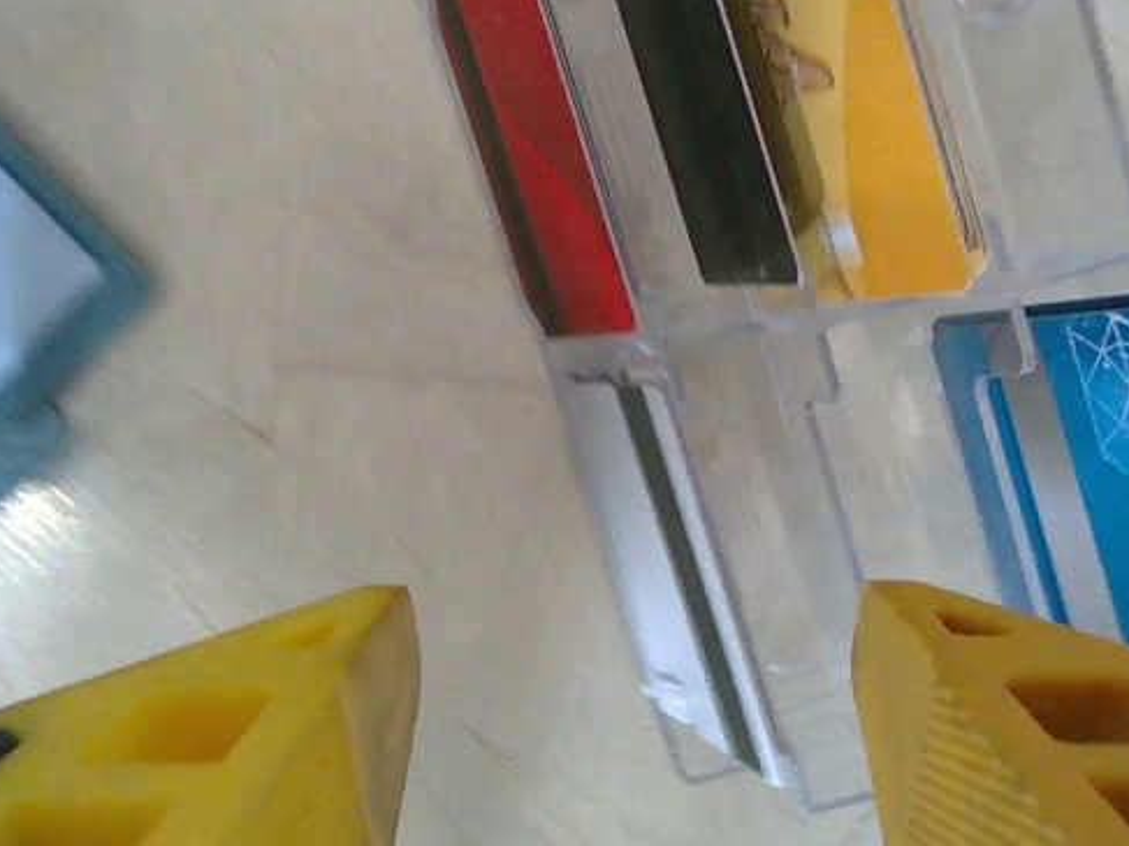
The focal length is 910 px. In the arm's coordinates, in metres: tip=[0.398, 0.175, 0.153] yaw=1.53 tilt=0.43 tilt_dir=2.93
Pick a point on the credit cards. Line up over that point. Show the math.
Credit cards: at (784, 82)
Going straight down, the gripper lands at: (592, 435)
Error right in the picture ≈ 0.030 m
Error up in the picture ≈ 0.067 m
Picture right, in the arm's axes = (cos(yaw), sin(yaw)) = (cos(1.53), sin(1.53)) = (0.041, 0.999)
Picture up, in the arm's axes = (-sin(yaw), cos(yaw)) = (-0.999, 0.041)
Move = error right · picture right + error up · picture up = 0.030 · (0.041, 0.999) + 0.067 · (-0.999, 0.041) = (-0.066, 0.033) m
New position = tip + move = (0.398, 0.175) + (-0.066, 0.033) = (0.332, 0.208) m
Distance to move = √((-0.066)² + 0.033²) = 0.074 m
Lined up to begin with (within 0.02 m)? 0.074 ≥ 0.02, so no
